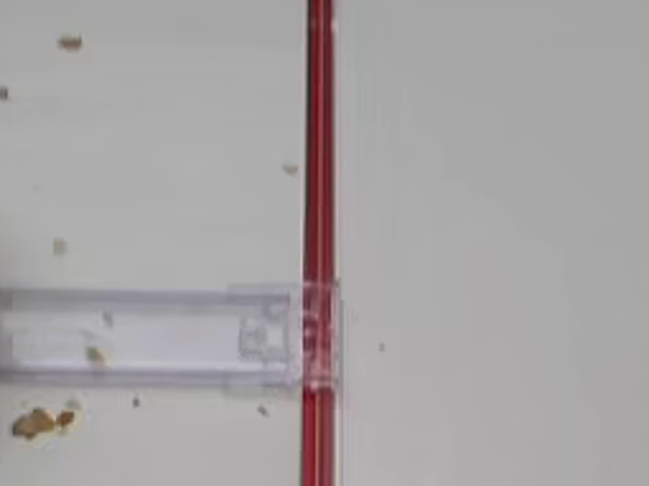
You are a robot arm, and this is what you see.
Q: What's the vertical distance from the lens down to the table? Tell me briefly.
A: It's 332 millimetres up.
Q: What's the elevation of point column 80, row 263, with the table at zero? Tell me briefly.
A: Its height is 0 millimetres.
